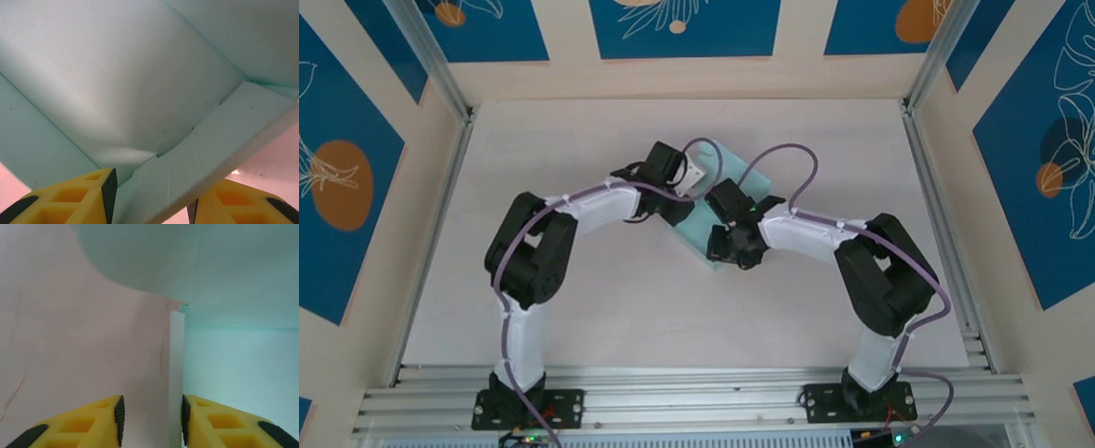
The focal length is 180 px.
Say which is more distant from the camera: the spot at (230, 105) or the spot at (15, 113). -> the spot at (15, 113)
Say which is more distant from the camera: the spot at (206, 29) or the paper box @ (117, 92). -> the paper box @ (117, 92)
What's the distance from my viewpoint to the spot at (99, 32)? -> approximately 9.9 cm
